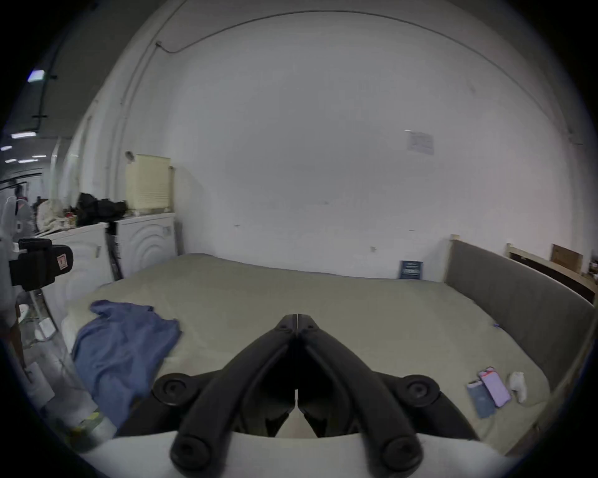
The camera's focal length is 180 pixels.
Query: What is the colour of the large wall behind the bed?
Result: The wall is white.
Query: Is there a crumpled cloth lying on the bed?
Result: Yes, a crumpled cloth lies on the left side of the bed.
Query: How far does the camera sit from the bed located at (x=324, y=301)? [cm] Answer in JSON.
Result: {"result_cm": 78.7}
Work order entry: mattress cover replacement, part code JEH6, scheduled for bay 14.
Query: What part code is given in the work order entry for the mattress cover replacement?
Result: JEH6
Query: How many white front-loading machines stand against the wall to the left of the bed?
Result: There are two white front-loading machines.
